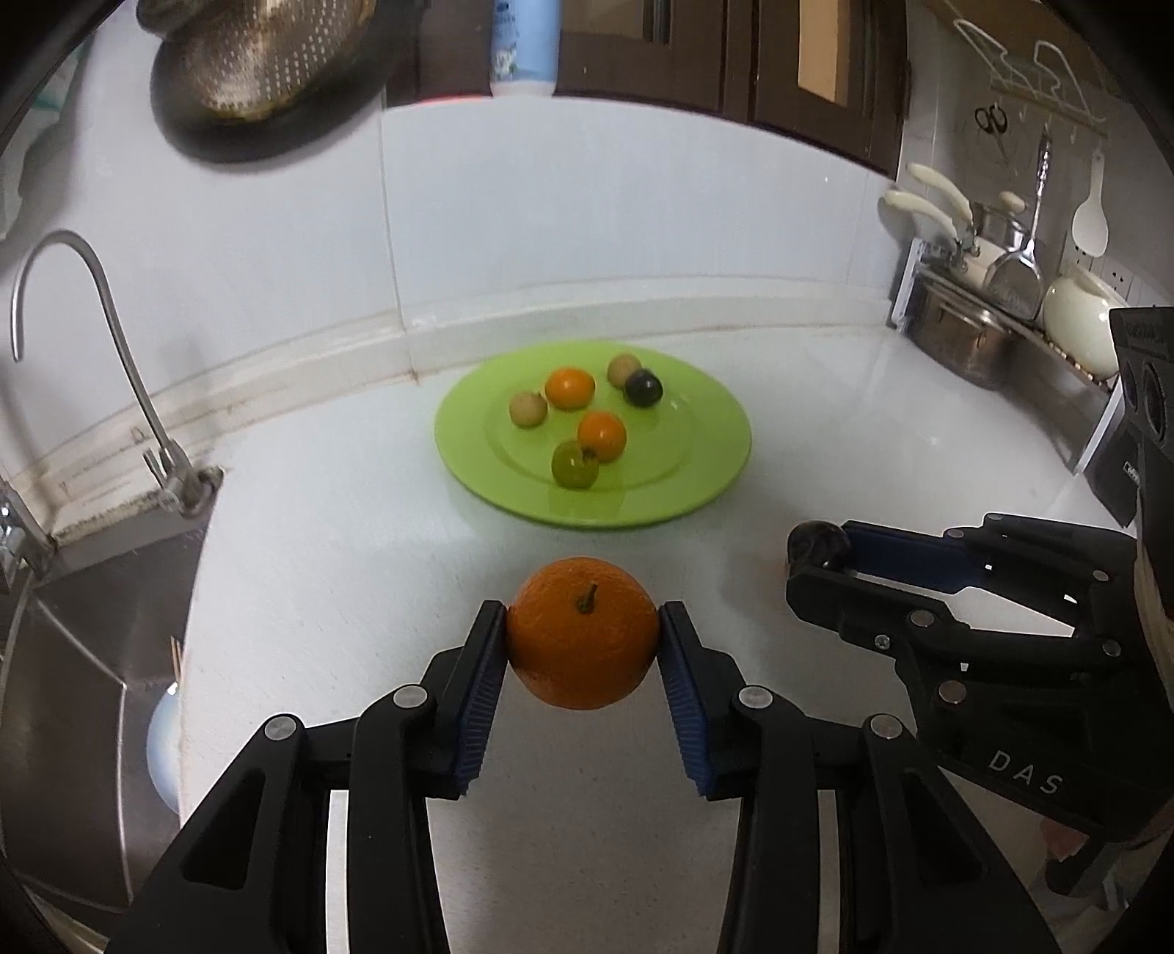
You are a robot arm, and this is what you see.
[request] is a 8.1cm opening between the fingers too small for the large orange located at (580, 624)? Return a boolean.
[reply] False
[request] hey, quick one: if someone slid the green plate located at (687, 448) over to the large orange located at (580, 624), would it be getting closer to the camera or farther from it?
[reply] Closer
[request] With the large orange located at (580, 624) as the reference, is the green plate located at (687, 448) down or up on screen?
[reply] Up
